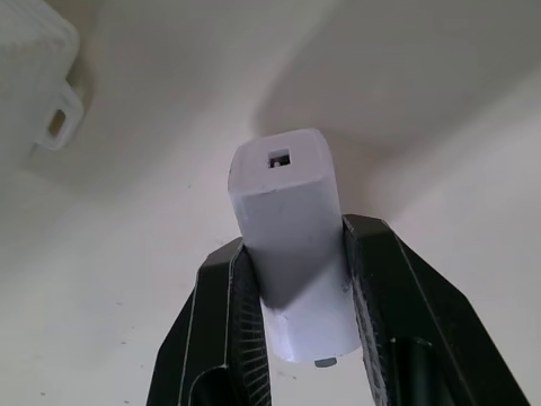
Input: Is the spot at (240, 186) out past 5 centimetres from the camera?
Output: Yes
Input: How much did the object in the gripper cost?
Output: I can't tell its price from the photo.
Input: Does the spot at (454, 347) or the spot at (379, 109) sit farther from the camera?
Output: The spot at (379, 109)
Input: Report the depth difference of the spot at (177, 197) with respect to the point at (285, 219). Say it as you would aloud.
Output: Four centimetres
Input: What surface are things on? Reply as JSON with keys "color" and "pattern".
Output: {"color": "white", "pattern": "plain"}
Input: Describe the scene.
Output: A black two-fingered gripper holds a white, rounded block-like object with a small square hole in its end, above a pale, plain surface with a few small specks. Part of another white object, with a slotted tab, shows at the upper left. Soft shadows fall across the surface.
